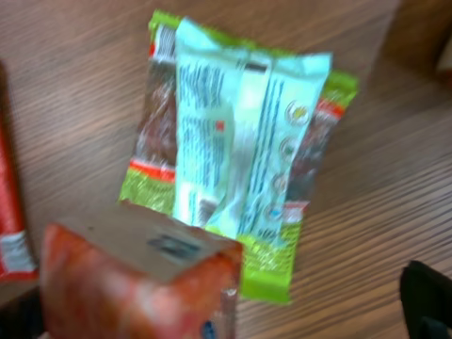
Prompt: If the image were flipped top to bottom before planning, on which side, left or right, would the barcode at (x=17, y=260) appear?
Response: Left

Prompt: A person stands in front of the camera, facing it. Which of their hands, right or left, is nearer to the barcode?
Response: Right

